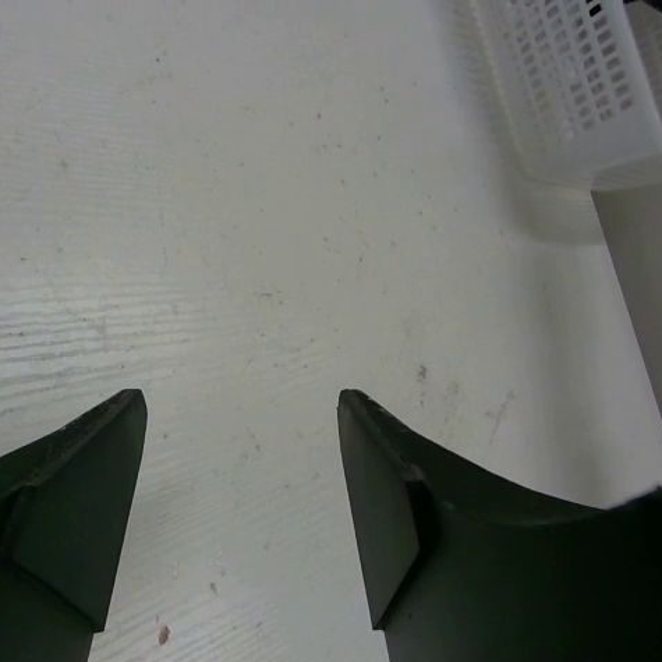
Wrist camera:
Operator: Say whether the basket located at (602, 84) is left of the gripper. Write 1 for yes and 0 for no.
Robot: 0
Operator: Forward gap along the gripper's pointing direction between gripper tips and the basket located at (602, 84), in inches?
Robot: 12.2
